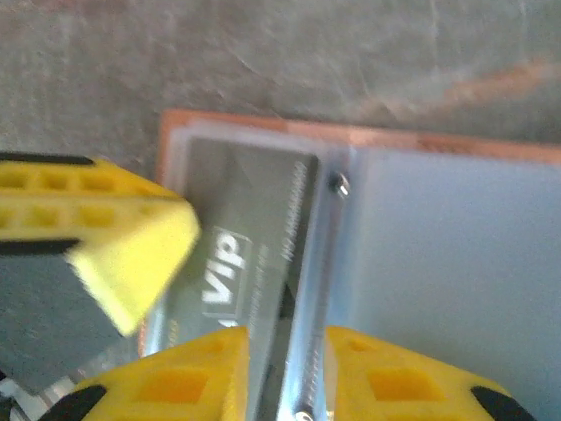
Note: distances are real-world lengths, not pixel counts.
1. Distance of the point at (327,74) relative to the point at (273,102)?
About 20 mm apart.
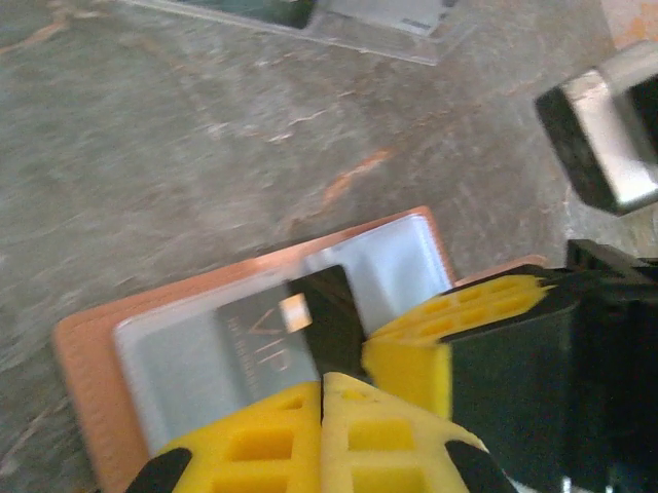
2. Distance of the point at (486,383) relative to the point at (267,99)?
About 126 mm apart.
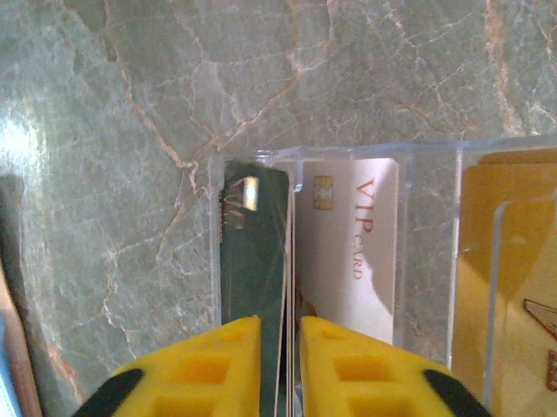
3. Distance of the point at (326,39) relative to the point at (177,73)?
About 69 mm apart.
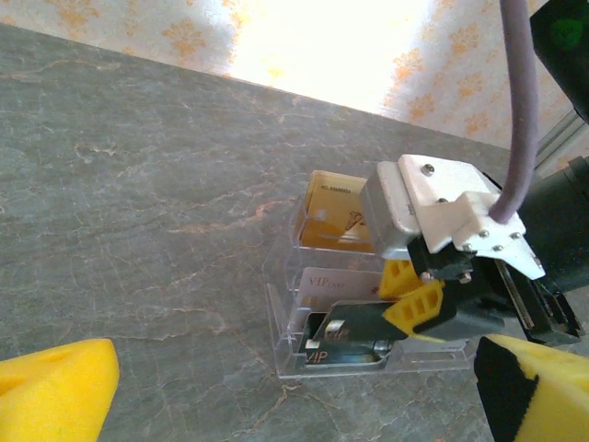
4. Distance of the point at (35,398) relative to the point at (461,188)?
About 173 mm apart.
